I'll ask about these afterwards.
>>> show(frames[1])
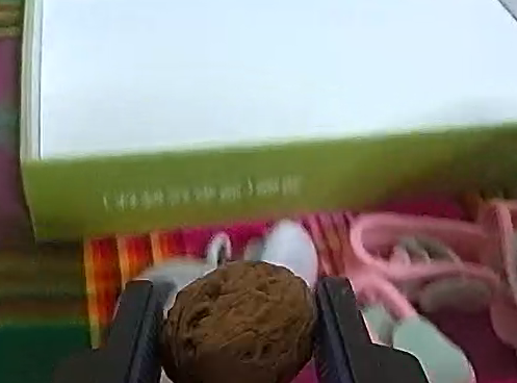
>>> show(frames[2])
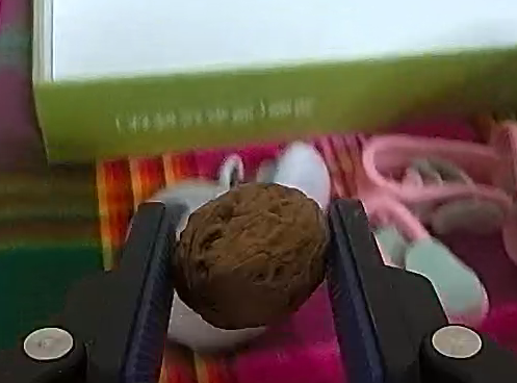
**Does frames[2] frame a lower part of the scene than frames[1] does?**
yes

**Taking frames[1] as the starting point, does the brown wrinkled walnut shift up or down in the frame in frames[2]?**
up

